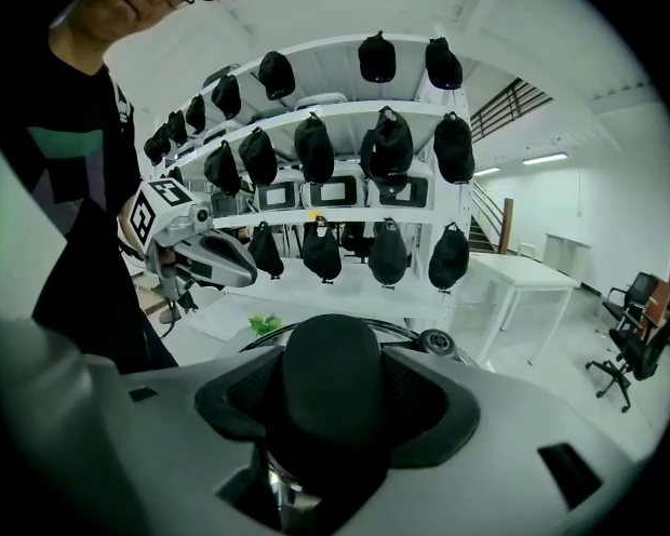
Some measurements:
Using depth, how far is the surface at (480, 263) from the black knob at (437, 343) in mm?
Approximately 1165 millimetres.

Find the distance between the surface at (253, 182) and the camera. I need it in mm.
630 millimetres or so.

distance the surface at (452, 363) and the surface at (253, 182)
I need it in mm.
About 827 millimetres apart.

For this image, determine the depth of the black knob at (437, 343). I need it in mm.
110 millimetres from the camera.

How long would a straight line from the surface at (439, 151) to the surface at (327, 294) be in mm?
About 768 millimetres, straight-line.

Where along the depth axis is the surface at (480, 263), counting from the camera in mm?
Around 871 millimetres.

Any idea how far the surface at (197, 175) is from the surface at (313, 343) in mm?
About 1551 millimetres apart.

